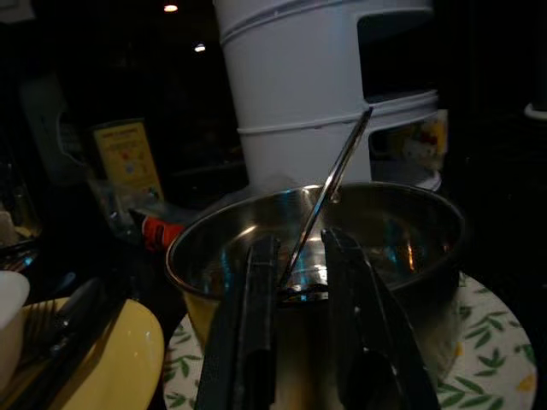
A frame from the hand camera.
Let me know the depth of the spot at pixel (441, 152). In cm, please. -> 47.2 cm
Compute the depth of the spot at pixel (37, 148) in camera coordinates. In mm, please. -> 348 mm
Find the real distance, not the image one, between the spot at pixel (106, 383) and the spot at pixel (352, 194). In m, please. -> 0.180 m
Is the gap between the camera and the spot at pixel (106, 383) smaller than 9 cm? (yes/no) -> no
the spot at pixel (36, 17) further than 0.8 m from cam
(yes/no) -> no
